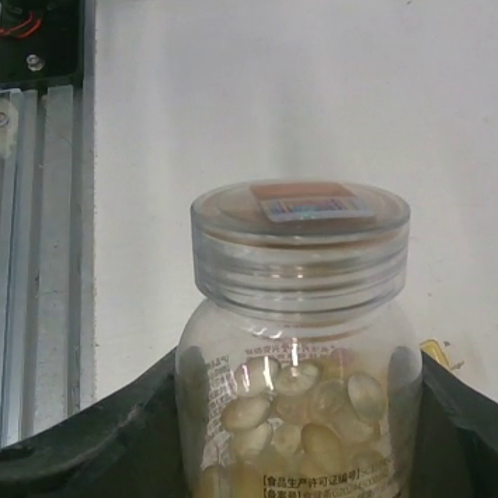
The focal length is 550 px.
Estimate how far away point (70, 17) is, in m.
0.466
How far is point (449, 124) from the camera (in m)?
0.422
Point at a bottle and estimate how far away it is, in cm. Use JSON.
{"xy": [298, 369], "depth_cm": 9.2}
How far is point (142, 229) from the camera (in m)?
0.394
